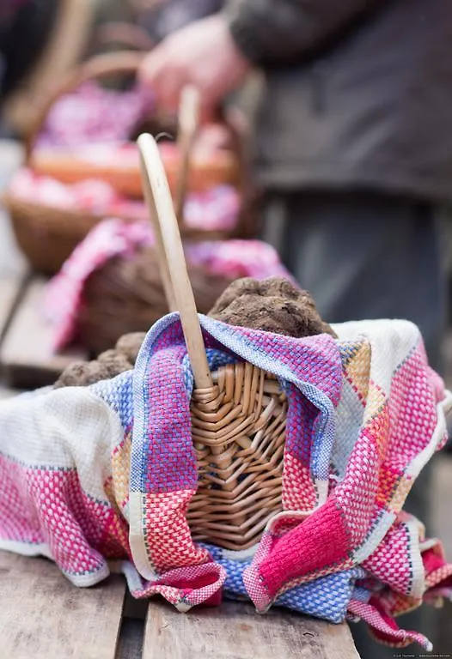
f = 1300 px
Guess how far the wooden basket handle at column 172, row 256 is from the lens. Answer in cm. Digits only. 82.0
